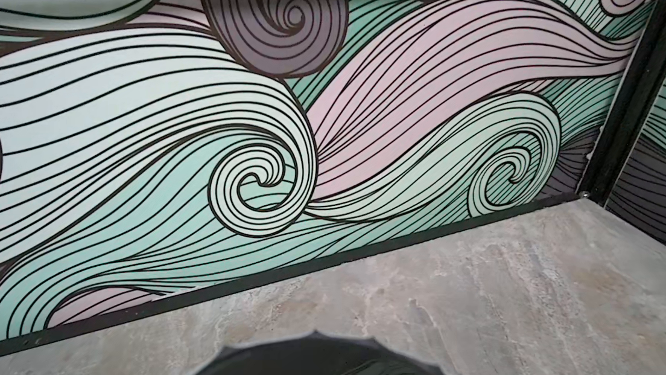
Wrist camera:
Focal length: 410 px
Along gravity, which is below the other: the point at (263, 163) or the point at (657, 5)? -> the point at (263, 163)
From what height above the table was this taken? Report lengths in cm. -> about 28.7cm
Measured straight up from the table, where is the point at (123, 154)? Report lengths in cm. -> about 13.6cm
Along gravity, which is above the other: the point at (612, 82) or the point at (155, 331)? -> the point at (612, 82)
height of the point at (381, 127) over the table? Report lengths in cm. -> about 12.0cm
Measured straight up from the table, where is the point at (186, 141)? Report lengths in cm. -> about 13.8cm
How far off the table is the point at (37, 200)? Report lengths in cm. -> about 11.0cm
